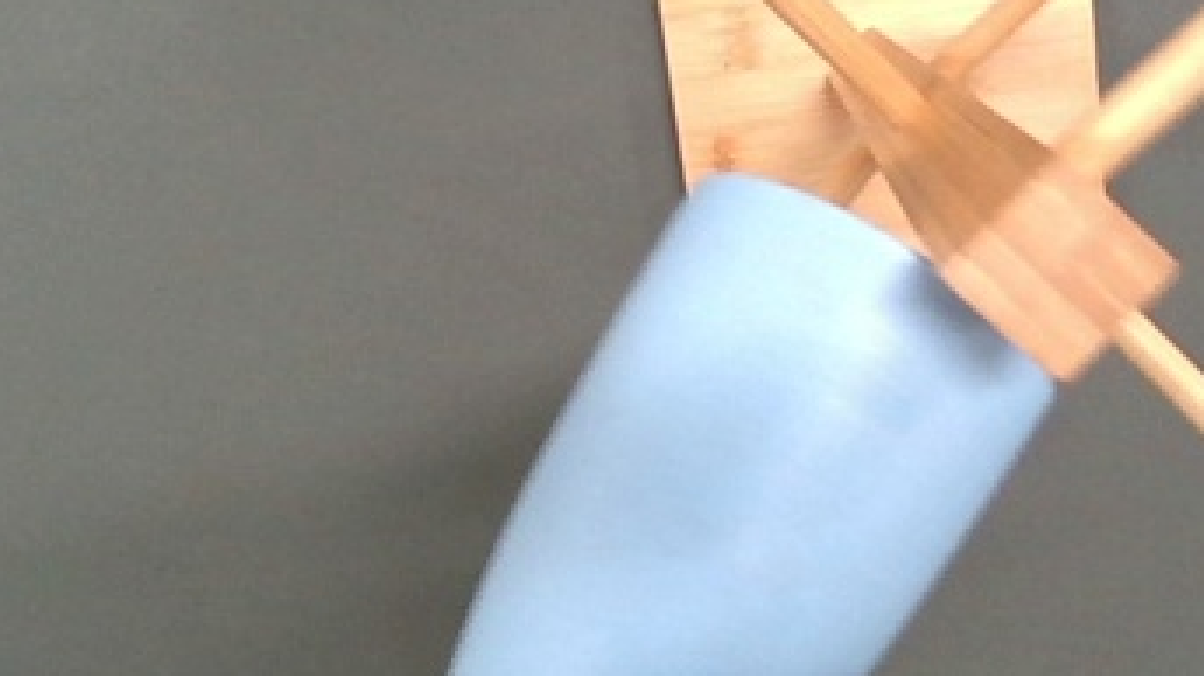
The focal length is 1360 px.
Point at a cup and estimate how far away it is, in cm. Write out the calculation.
Position in the image: (789, 432)
Opposite edges: (560, 420), (896, 634)
Size in pixels = sqrt((896 - 560)^2 + (634 - 420)^2) = 398 px
Real size ≈ 7.0 cm
Depth = focal length * real size / size in pixels = 1360 * 7.0 / 398 = 23.9 cm
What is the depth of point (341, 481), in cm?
57.2
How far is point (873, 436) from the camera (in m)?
0.221
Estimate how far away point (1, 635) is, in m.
0.593
